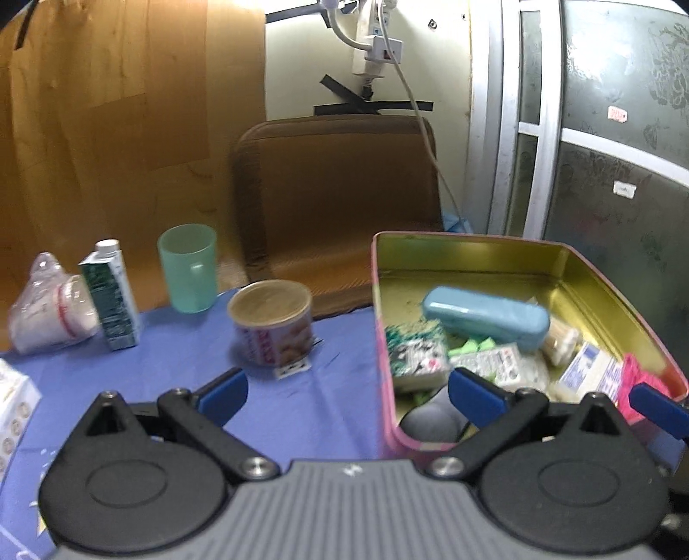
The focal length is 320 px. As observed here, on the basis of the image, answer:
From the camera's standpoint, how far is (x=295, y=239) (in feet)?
1.596

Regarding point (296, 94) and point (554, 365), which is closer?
point (554, 365)

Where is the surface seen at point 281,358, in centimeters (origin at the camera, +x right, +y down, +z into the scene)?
(-6.9, 6.1, 30.4)

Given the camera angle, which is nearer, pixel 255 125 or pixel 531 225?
pixel 255 125

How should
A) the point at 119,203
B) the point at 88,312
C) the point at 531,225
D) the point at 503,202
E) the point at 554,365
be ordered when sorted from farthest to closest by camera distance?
the point at 503,202 → the point at 531,225 → the point at 119,203 → the point at 88,312 → the point at 554,365

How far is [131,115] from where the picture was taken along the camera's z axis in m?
0.315

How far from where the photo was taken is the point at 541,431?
77mm

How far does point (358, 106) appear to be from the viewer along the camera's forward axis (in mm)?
457

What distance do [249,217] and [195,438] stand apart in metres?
0.432

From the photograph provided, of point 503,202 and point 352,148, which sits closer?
point 352,148

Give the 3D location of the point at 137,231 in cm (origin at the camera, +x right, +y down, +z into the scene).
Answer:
(-32.8, -9.8, 40.2)

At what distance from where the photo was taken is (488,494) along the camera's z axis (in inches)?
1.77

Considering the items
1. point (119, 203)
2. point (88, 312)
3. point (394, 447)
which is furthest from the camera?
point (119, 203)

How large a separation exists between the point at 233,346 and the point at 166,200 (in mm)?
256

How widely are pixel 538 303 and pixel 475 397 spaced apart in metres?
0.355

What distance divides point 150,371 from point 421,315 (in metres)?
0.316

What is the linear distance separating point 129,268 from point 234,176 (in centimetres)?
22.1

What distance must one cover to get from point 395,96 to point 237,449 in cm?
57.2

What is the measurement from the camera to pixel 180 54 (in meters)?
0.301

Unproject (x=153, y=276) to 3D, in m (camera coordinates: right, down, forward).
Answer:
(-0.314, -0.030, 0.435)

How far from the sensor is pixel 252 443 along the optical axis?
229 millimetres

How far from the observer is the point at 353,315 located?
0.378 metres

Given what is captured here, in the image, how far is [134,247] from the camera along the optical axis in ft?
1.347
